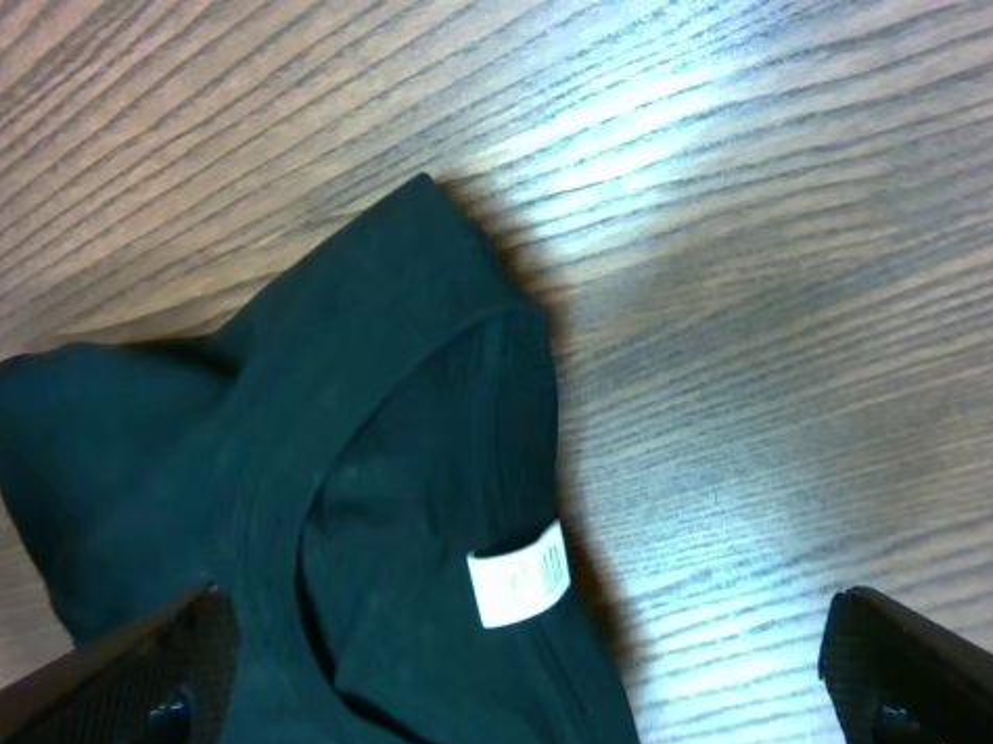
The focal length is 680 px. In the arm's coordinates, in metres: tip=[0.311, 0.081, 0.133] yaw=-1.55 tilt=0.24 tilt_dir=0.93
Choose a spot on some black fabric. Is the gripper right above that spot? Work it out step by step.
Black fabric: at (287, 458)
Going straight down, the gripper lands at: (612, 360)
Offset right in the image ≈ -0.118 m
Offset up in the image ≈ -0.041 m
Image right, in the arm's axes = (cos(yaw), sin(yaw)) = (cos(-1.55), sin(-1.55)) = (0.021, -1.000)
Image up, in the arm's axes = (-sin(yaw), cos(yaw)) = (1.000, 0.021)
Move = offset right · image right + offset up · image up = -0.118 · (0.021, -1.000) + (-0.041) · (1.000, 0.021) = (-0.043, 0.117) m
Target = tip + move = (0.311, 0.081) + (-0.043, 0.117) = (0.268, 0.198) m
Distance to move = √((-0.043)² + 0.117²) = 0.125 m
Lined up (within 0.02 m)? 0.125 ≥ 0.02, so no
